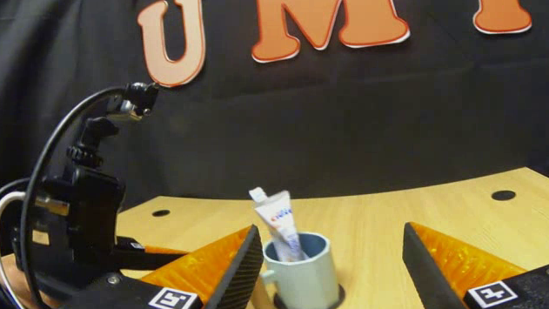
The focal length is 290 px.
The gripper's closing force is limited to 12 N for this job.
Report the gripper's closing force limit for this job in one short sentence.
The closing force limit is 12 N.

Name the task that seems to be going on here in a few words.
Placing a tube in a cup

I need the actual distance from pixel (306, 285) to the cup at (307, 281), not the on-screen one. Report lengths in cm. Just the number.
0.6

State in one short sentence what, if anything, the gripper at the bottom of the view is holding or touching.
The gripper's open fingers don't appear to be holding anything.

Please compare pixel (298, 76) and the cup at (307, 281) and say which is nearer to the camera.
cup at (307, 281)

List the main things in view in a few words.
Cup, white tube, wooden table, black backdrop, orange letters, robot arm, gripper fingers

